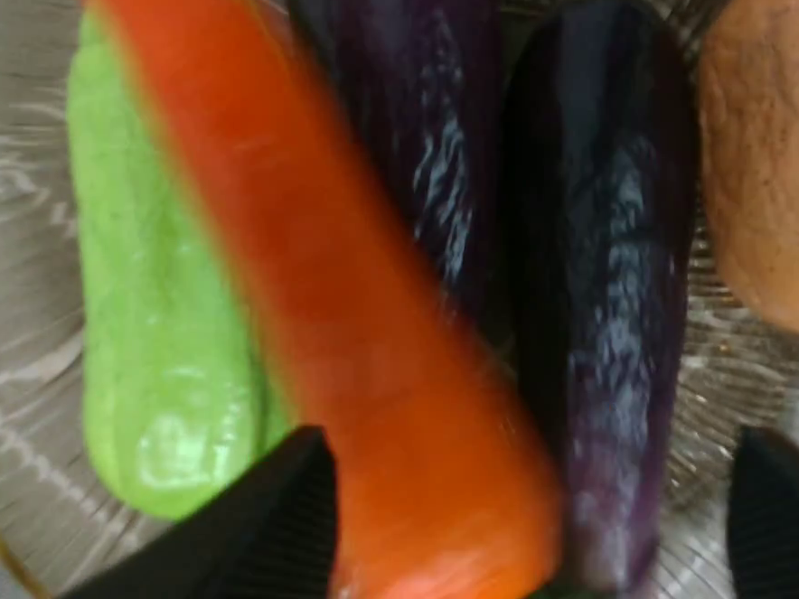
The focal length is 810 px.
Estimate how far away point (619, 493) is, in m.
0.167
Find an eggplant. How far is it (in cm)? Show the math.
Pixel: (601, 136)
Opposite edges: (512, 288), (686, 295)
Size in pixels = √((686 − 512)² + (295 − 288)²) = 174 px
Real size ≈ 3.7 cm
Distance = focal length × real size ÷ size in pixels = 810 × 3.7 ÷ 174 = 17.2 cm
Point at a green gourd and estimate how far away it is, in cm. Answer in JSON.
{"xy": [183, 416], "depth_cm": 15.9}
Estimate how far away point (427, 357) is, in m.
0.144
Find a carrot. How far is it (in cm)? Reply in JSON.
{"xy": [448, 489], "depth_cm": 14.4}
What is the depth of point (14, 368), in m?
0.194
